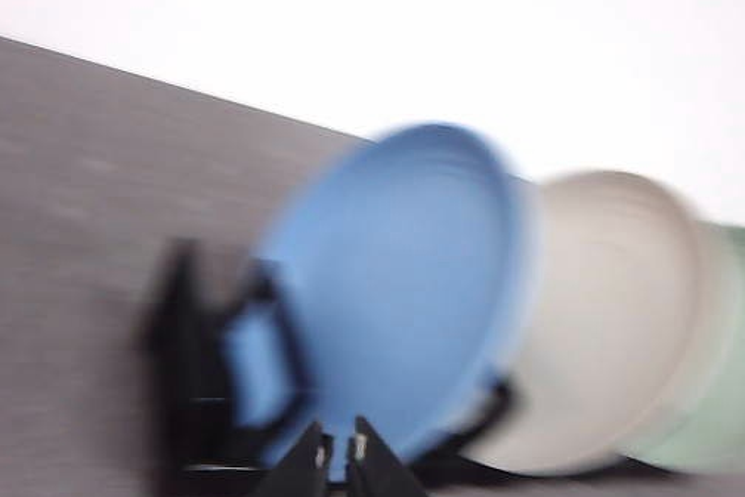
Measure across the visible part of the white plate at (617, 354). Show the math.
True size ≈ 19.2 cm
Edges: (569, 472), (655, 184)
Size in the image = √((655 - 569)² + (472 - 184)²) = 301 px
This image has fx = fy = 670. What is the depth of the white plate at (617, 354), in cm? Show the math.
Distance = focal length × true size / size in the image = 670 × 19.2 / 301 = 42.7 cm
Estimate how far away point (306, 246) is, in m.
0.430
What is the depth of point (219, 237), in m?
0.516
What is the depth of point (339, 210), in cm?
42.3
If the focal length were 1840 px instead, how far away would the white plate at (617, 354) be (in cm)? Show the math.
Distance = focal length × true size / size in the image = 1840 × 19.2 / 301 = 117.4 cm
